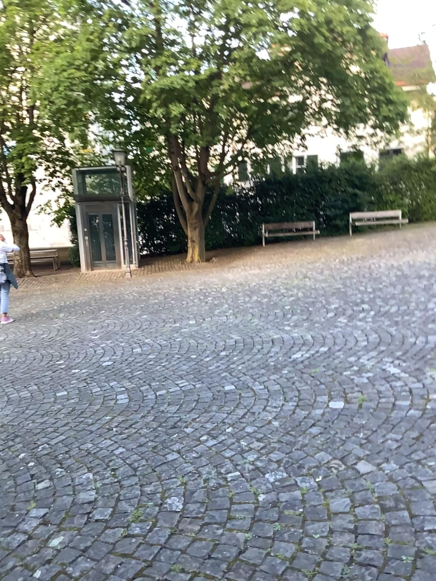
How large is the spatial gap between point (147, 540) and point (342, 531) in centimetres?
82

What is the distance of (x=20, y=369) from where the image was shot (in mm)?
4742

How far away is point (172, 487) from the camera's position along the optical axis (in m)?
2.43

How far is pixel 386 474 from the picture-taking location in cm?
231

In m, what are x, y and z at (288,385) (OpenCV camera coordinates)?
(0.53, 0.75, 3.57)

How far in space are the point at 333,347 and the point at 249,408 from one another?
1371 millimetres

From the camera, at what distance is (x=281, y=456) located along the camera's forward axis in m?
2.60

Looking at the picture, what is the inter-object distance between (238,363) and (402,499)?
218 cm

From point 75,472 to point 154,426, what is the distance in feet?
2.00

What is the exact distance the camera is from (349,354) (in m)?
4.09

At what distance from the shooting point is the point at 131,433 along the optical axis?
3.09m

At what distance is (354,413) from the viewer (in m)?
2.99

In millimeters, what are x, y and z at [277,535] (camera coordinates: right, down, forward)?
(248, 1042, 1997)

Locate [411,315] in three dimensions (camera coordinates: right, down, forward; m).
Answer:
(1.99, 0.32, 4.94)

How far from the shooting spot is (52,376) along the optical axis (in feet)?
14.6

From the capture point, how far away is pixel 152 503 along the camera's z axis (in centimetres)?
232

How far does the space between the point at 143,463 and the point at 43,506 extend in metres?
0.55
